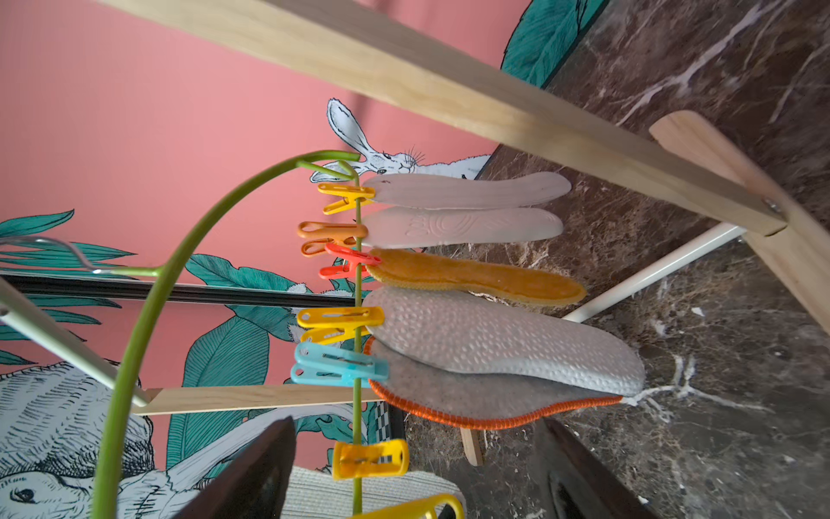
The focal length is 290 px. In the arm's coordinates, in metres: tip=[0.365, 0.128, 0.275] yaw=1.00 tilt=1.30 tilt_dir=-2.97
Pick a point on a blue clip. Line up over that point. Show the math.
Blue clip: pixel (327, 364)
Where the gripper would land: (786, 405)
Error right in the picture ≈ -0.077 m
Error up in the picture ≈ 0.020 m
Picture right, in the arm's axes = (cos(yaw), sin(yaw)) = (cos(1.00), sin(1.00)) = (0.540, 0.841)
Picture up, in the arm's axes = (-sin(yaw), cos(yaw)) = (-0.841, 0.540)
Move = error right · picture right + error up · picture up = -0.077 · (0.540, 0.841) + 0.020 · (-0.841, 0.540) = (-0.058, -0.054) m
Target = tip + move = (0.365, 0.128) + (-0.058, -0.054) = (0.307, 0.074) m
Distance to move = √((-0.058)² + (-0.054)²) = 0.079 m
Lined up to begin with (within 0.02 m)? 0.079 ≥ 0.02, so no
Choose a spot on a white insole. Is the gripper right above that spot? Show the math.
White insole: pixel (454, 330)
Where the gripper would land: (786, 405)
Error right in the picture ≈ -0.085 m
Error up in the picture ≈ 0.044 m
Picture right, in the arm's axes = (cos(yaw), sin(yaw)) = (cos(1.00), sin(1.00)) = (0.540, 0.841)
Picture up, in the arm's axes = (-sin(yaw), cos(yaw)) = (-0.841, 0.540)
Move = error right · picture right + error up · picture up = -0.085 · (0.540, 0.841) + 0.044 · (-0.841, 0.540) = (-0.083, -0.048) m
Target = tip + move = (0.365, 0.128) + (-0.083, -0.048) = (0.282, 0.080) m
Distance to move = √((-0.083)² + (-0.048)²) = 0.096 m
Lined up (within 0.02 m)? 0.096 ≥ 0.02, so no
